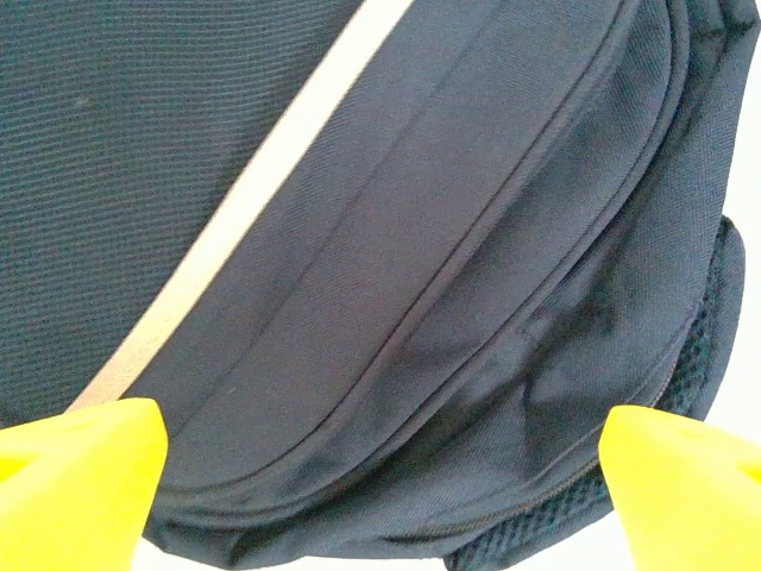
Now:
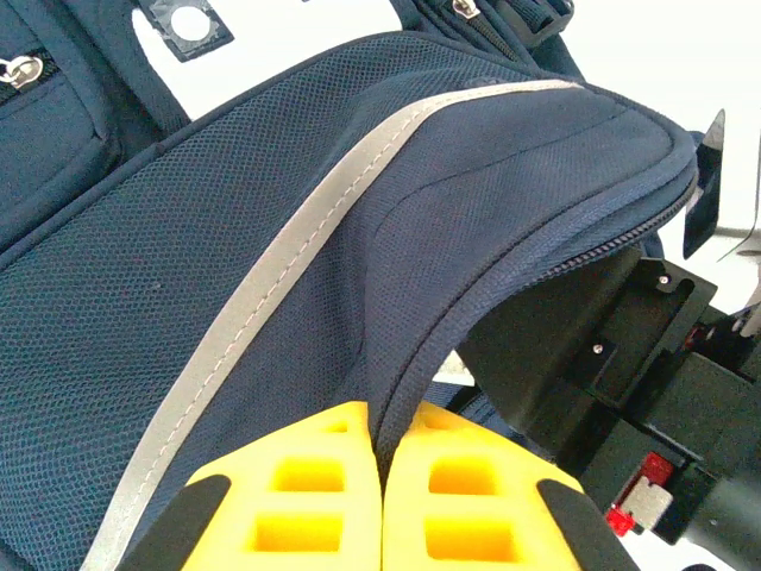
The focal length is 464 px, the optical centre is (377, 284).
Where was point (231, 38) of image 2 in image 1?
out of view
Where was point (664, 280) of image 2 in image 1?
moved
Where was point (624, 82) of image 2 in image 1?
out of view
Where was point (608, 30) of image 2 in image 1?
out of view
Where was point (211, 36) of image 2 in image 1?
out of view
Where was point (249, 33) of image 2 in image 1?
out of view
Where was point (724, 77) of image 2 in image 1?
out of view
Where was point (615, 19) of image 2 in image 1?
out of view
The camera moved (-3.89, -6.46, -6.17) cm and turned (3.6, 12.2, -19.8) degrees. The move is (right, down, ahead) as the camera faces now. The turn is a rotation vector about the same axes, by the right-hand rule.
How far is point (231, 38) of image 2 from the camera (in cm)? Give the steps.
In image 1: out of view, so can't triangulate
Depth by eye ≈ 19.0 cm
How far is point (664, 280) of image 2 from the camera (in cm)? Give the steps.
In image 1: it moved, so can't triangulate
Depth by eye ≈ 11.7 cm
